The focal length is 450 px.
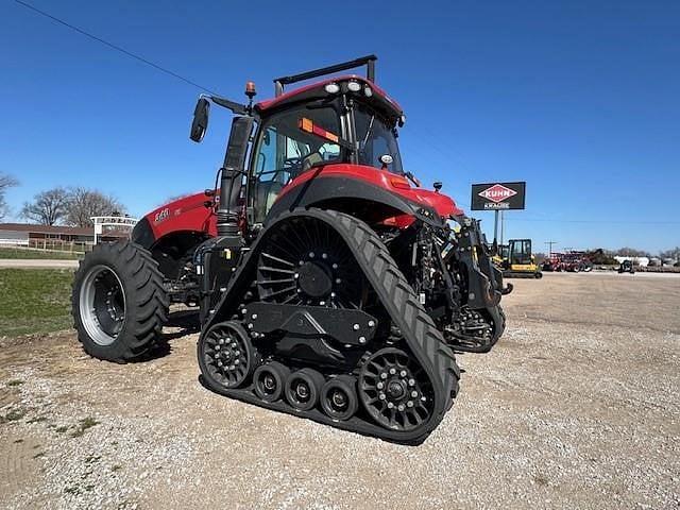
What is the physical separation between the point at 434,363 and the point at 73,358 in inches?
180

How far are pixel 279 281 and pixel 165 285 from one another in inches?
80.0

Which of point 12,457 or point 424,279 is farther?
point 424,279

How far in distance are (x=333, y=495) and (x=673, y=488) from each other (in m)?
2.15

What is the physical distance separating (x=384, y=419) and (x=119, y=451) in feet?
6.29

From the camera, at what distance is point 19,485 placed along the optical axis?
9.09 ft

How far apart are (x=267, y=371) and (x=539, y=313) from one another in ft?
30.5

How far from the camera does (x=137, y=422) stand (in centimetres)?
372

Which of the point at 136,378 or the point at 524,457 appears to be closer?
the point at 524,457

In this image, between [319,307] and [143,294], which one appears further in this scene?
[143,294]

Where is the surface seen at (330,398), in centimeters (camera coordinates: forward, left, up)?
(375, 7, -119)

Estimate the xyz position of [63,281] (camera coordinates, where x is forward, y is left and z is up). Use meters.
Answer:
(13.29, 8.09, -0.76)

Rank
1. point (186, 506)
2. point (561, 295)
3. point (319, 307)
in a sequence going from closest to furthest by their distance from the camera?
point (186, 506) → point (319, 307) → point (561, 295)

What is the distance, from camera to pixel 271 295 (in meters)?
4.27

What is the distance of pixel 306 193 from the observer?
13.3 feet

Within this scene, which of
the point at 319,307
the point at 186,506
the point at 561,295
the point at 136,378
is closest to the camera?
the point at 186,506

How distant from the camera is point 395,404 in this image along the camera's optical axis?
343 cm

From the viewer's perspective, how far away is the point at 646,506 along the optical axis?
268 cm

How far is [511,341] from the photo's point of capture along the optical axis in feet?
24.5

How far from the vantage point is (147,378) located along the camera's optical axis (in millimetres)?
4859

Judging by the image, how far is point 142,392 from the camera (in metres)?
4.43

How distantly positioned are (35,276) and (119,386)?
450 inches

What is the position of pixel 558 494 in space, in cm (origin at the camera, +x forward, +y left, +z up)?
(279, -134, -147)
